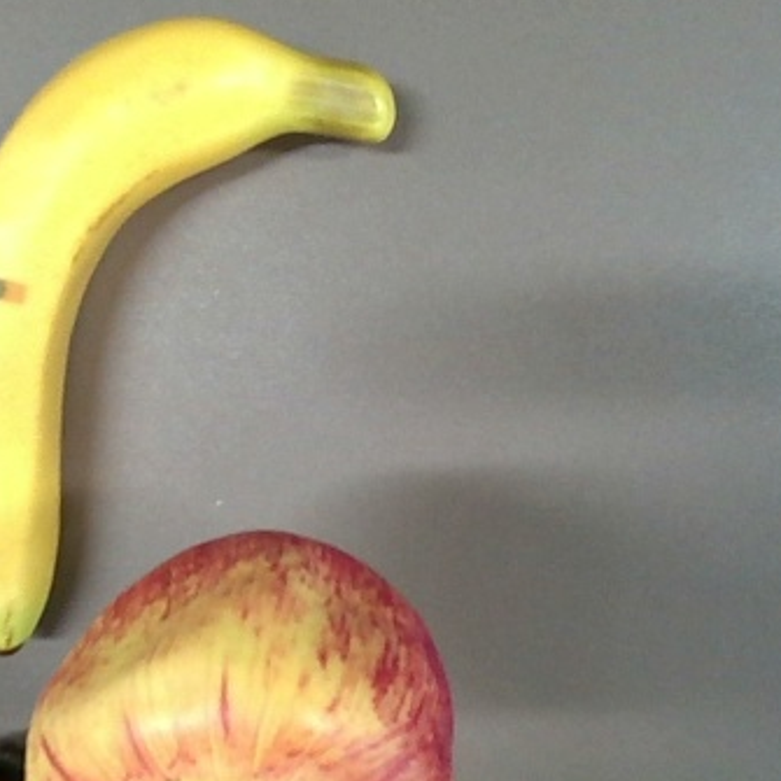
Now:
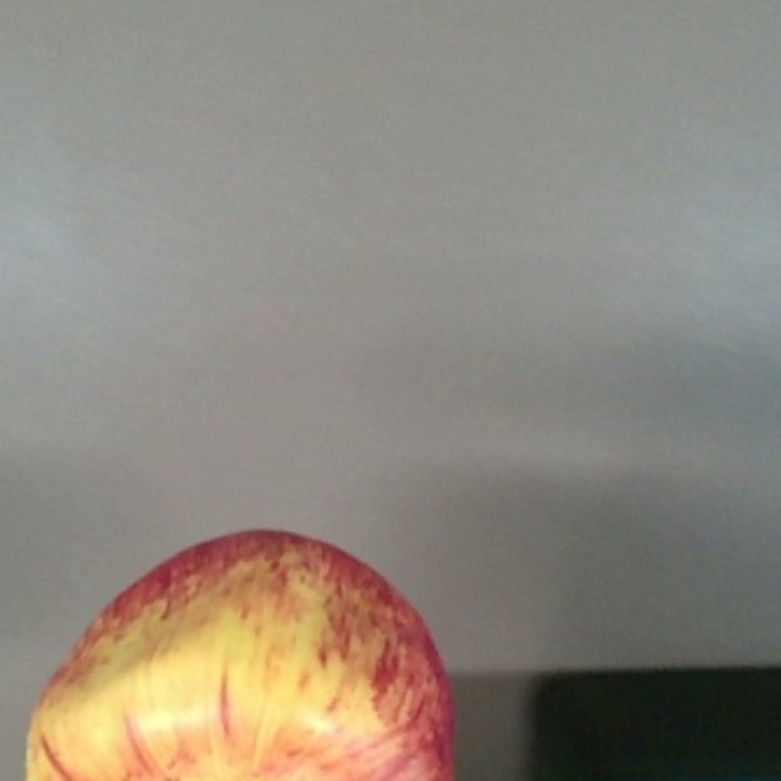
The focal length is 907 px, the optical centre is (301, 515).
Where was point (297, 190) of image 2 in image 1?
out of view
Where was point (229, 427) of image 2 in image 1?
[775, 605]
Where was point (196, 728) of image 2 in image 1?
moved
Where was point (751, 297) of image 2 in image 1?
out of view
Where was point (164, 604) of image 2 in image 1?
moved
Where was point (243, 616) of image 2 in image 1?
moved
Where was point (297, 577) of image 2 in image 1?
moved
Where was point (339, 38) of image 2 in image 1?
out of view
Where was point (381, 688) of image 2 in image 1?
moved
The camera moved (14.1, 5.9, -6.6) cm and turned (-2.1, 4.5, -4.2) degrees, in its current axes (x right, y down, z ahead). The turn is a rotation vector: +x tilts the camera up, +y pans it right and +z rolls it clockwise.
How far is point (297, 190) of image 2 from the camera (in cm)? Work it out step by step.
Same point in image 1: out of view, so can't triangulate
Depth by eye ≈ 31.8 cm
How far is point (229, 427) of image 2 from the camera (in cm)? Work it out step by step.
Same point in image 1: (775, 605)
Lens distortion: small
Corrected for the turn = (775, 605) rotated by (2.1, -4.5, 4.2) degrees = (680, 599)
Shift in x = 680 - 229 = 451 px
Pixels from centre = 680 - 301 = 379 px
Depth = (focal length · move right - pixels from centre · move ahead) / shift = (907 · 14.1 - 379 · (-6.6)) / 451 = (12788.7 - (-2501.4)) / 451 = 15290.1 / 451 = 33.9 cm
